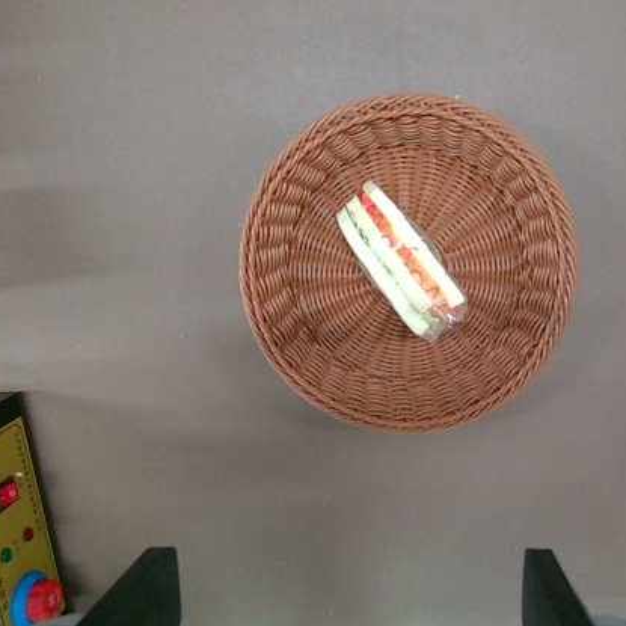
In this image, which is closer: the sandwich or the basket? the sandwich
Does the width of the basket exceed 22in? no
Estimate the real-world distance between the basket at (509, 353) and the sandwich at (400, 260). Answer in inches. approx. 6.1in
